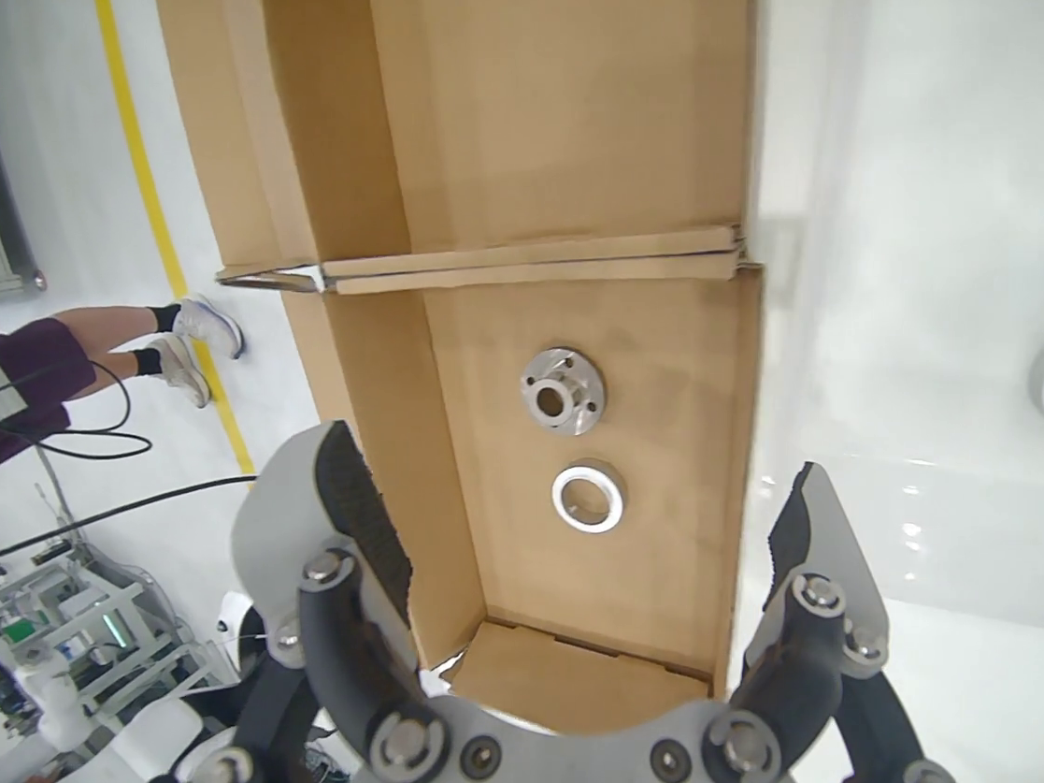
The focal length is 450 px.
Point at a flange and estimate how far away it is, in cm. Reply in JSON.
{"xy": [563, 391], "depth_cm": 25.7}
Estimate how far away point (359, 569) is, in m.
0.08
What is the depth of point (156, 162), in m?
1.26
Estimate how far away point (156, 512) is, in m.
2.19
